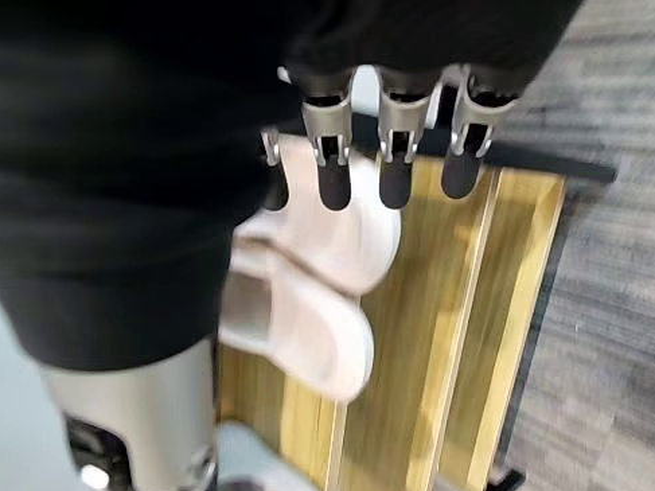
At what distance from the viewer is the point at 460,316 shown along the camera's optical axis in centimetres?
44.4

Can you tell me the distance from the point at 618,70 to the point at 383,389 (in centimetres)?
50.9

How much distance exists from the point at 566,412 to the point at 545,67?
508 millimetres

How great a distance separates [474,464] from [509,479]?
0.079 metres

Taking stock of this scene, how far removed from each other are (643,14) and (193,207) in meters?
0.696

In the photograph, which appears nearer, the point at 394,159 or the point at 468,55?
the point at 468,55

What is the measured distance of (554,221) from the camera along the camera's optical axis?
54.7 cm

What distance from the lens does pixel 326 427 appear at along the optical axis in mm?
357

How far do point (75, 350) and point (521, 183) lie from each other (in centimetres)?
59.4

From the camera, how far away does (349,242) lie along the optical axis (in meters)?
0.274

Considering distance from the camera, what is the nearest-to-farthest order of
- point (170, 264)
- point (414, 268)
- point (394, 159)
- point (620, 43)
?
point (170, 264), point (394, 159), point (414, 268), point (620, 43)

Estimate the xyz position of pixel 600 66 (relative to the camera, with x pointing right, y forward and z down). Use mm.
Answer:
(360, 580, -234)

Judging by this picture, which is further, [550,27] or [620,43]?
[620,43]

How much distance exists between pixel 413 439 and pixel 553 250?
1.148 feet

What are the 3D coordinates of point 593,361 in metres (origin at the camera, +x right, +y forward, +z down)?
(0.380, 0.585, 0.165)

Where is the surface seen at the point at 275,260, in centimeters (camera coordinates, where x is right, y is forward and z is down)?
(-4.3, 34.9, 1.3)

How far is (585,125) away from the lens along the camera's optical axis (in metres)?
0.594

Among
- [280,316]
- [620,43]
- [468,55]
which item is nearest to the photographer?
[468,55]

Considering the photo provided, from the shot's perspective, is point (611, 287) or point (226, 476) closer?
point (226, 476)

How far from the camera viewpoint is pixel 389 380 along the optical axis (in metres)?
0.516

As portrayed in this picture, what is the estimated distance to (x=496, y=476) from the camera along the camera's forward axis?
2.258 ft

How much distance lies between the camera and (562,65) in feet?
2.019

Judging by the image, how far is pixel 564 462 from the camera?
612 millimetres
